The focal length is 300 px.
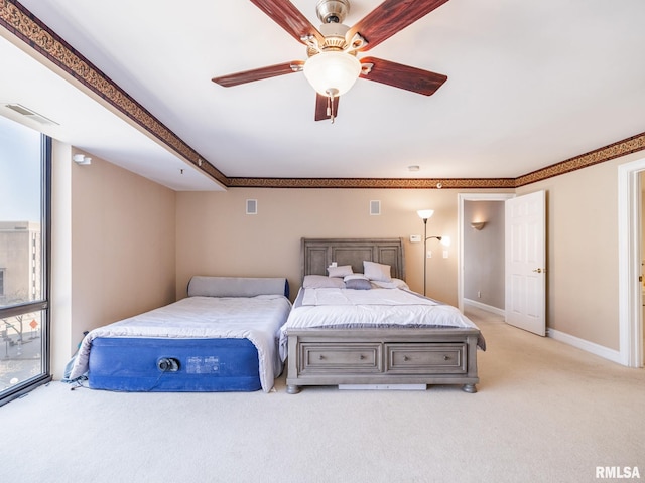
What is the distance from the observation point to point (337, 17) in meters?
1.47

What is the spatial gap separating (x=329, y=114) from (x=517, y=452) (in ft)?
8.23

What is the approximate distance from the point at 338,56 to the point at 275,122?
1588mm

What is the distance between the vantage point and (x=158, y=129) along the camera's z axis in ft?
9.34

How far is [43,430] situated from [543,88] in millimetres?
4346

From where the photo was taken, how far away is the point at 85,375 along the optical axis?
2828 mm

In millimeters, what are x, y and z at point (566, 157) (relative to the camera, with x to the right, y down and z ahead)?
(3173, -1092, 3945)

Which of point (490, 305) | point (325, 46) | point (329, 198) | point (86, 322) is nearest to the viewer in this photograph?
point (325, 46)

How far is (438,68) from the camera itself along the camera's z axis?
2.02 meters

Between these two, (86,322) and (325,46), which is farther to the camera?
(86,322)

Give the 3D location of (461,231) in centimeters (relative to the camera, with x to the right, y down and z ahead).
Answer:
(233, -16, 512)

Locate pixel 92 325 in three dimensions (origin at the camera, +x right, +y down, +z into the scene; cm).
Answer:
(-237, 87, 313)

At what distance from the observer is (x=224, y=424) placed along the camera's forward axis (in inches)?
87.7

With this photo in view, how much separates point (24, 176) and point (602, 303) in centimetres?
616

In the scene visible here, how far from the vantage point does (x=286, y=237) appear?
5098 millimetres

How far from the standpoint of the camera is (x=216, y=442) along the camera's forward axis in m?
2.02

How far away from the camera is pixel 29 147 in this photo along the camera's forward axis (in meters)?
2.70

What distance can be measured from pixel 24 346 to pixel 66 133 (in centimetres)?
192

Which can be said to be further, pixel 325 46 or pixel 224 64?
pixel 224 64

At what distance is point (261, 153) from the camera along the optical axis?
381 cm

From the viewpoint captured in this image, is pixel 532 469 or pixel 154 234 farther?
pixel 154 234

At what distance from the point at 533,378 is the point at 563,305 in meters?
1.80

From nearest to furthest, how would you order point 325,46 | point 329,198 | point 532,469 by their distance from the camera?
point 325,46 < point 532,469 < point 329,198
